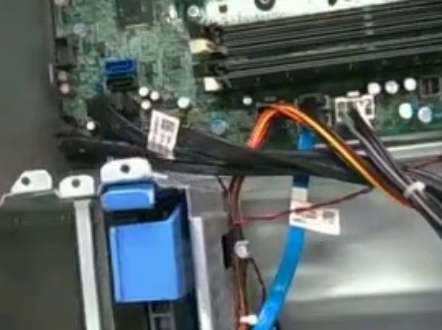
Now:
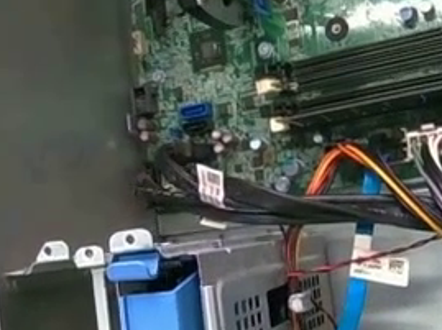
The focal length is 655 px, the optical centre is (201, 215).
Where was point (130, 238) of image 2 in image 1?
[125, 168]
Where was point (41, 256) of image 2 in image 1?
[17, 187]
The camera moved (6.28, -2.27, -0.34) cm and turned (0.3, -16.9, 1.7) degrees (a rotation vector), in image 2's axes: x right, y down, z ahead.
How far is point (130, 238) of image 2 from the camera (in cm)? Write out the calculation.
Match in image 1: (125, 168)
Lens distortion: small
Corrected for the turn = (125, 168) rotated by (-0.3, 16.9, -1.7) degrees = (318, 170)
Parallax in x = 318 - 130 = 188 px
Pixels from centre = 318 - 201 = 117 px
Depth = (focal length * move right - pixels from centre * move ahead) / parallax = (655 * 6.28 - 117 * (-0.34)) / 188 = (4113.4 - (-39.78)) / 188 = 4153.18 / 188 = 22.1 cm
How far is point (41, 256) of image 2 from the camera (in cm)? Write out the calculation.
Match in image 1: (17, 187)
Lens distortion: small
Corrected for the turn = (17, 187) rotated by (-0.3, 16.9, -1.7) degrees = (214, 194)
Parallax in x = 214 - 41 = 173 px
Pixels from centre = 214 - 201 = 13 px
Depth = (focal length * move right - pixels from centre * move ahead) / parallax = (655 * 6.28 - 13 * (-0.34)) / 173 = (4113.4 - (-4.42)) / 173 = 4117.82 / 173 = 23.8 cm
